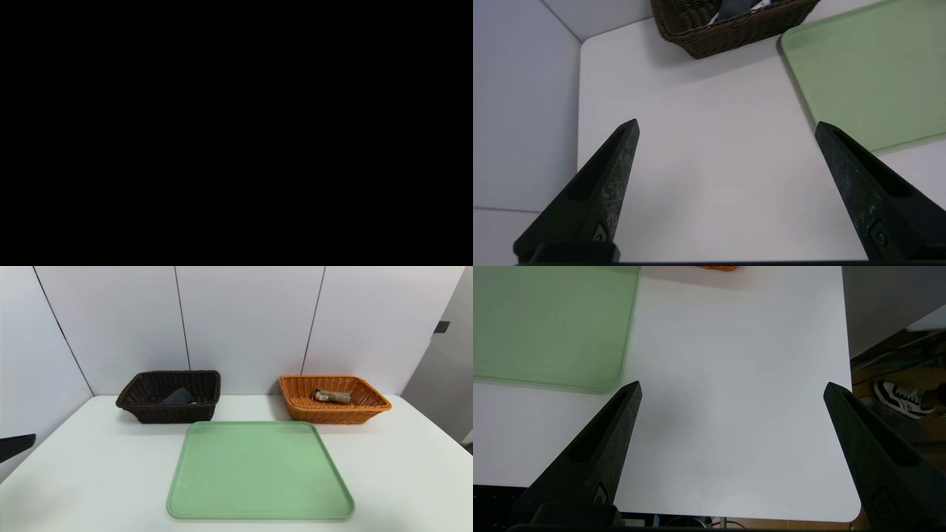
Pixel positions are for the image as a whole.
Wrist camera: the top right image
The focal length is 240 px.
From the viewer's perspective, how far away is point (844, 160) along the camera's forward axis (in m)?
0.097

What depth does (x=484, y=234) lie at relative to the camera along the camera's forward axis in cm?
29.6

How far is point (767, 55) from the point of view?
448mm

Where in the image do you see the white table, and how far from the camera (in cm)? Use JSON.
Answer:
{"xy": [702, 177], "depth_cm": 38.5}

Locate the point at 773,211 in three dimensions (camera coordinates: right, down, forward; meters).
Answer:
(0.093, 0.112, 0.345)

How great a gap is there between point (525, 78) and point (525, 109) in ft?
0.180

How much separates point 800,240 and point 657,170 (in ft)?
0.794

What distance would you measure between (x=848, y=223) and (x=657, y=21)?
416 mm

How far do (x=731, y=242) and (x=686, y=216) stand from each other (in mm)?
77

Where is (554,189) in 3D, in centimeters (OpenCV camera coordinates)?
(-27.2, 9.6, 41.4)

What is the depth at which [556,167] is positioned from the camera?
0.429 metres

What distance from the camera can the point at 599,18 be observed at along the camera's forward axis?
0.533 metres

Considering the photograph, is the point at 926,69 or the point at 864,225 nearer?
the point at 864,225

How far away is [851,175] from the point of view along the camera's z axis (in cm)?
9.2

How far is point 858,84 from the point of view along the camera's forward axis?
390 millimetres

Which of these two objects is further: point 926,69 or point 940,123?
point 926,69

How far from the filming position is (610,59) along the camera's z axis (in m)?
0.526

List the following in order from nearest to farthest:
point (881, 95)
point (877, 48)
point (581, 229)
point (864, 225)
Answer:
point (581, 229) < point (864, 225) < point (881, 95) < point (877, 48)
